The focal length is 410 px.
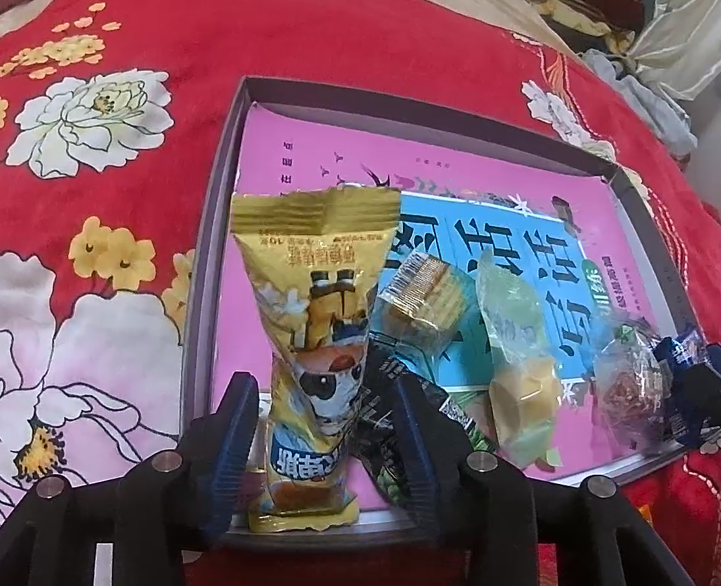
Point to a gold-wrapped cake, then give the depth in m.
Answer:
(419, 290), 0.164 m

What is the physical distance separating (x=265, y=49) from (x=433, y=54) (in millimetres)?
173

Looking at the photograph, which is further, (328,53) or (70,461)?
(328,53)

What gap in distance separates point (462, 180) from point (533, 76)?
0.29m

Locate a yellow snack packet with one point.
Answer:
(317,329)

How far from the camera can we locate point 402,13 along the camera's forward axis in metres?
0.40

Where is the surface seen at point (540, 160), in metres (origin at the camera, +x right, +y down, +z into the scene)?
(0.138, -0.099, 0.277)

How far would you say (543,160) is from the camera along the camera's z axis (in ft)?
0.91

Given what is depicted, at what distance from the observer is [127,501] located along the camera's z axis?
5.9 cm

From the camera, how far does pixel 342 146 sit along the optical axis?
0.23 metres

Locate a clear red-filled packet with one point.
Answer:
(630, 388)

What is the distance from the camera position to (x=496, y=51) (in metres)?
0.42

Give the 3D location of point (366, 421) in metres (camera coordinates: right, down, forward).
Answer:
(0.002, 0.042, 0.129)

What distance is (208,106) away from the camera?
8.68 inches

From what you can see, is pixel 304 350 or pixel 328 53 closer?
pixel 304 350

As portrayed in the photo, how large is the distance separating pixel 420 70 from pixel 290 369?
32.3 cm

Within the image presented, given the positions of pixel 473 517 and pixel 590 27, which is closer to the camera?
pixel 473 517

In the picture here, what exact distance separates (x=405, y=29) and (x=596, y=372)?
37.7 centimetres

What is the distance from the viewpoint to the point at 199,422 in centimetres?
8.8

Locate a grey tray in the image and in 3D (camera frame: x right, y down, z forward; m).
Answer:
(204, 255), at (-0.059, -0.014, 0.146)

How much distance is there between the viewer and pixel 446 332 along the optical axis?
0.535 feet

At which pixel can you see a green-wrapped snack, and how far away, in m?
(519, 355), 0.156 m
